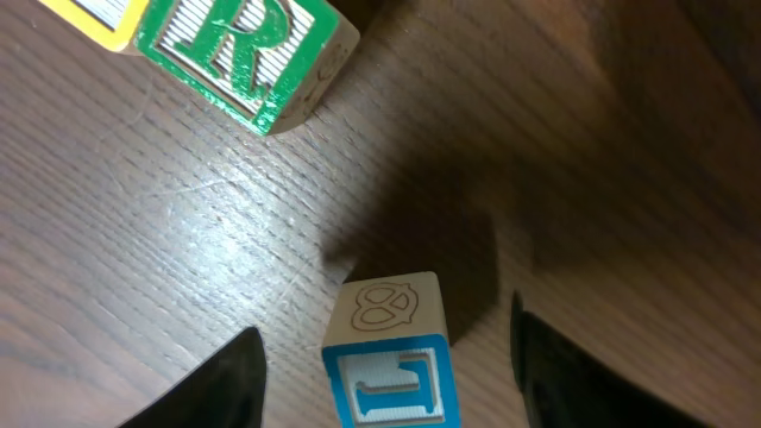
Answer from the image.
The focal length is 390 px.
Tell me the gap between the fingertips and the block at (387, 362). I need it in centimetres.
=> 0.5 centimetres
